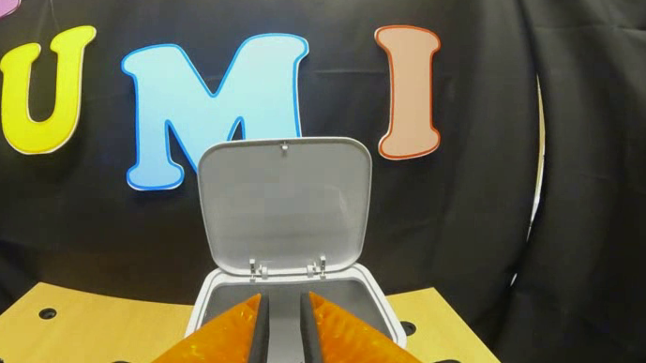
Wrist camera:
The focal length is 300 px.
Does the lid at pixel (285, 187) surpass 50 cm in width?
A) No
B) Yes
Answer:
A
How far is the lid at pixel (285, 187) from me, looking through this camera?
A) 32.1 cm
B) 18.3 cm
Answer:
A
